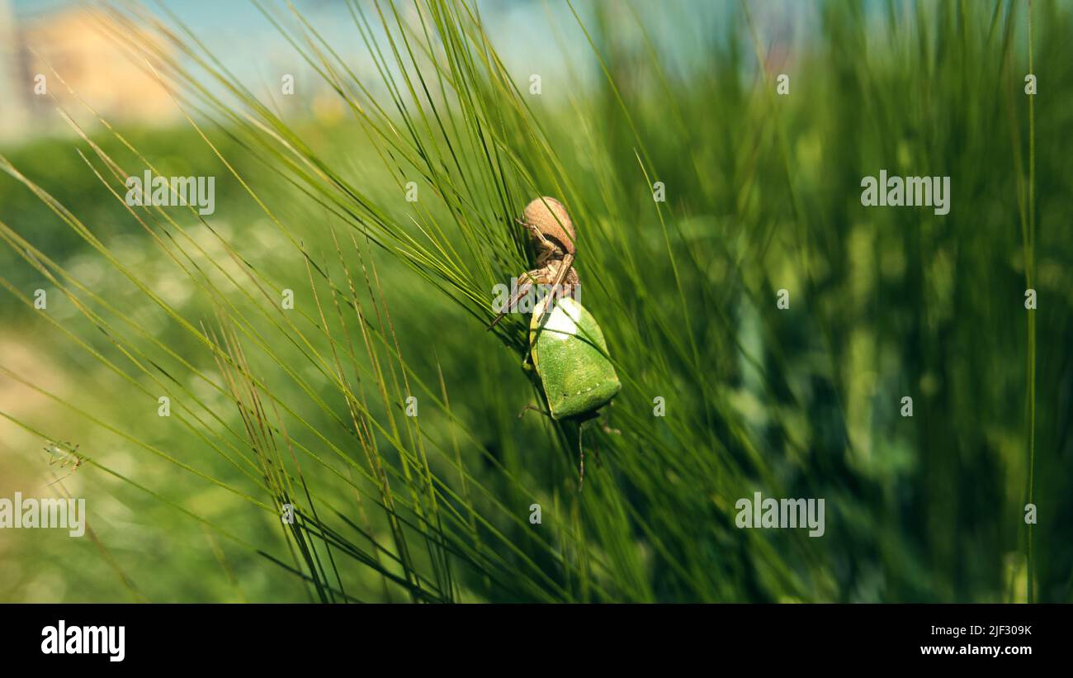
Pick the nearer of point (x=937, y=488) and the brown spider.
The brown spider
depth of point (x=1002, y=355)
3.9 inches
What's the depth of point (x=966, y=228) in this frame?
3.7 inches
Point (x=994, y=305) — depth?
3.8 inches
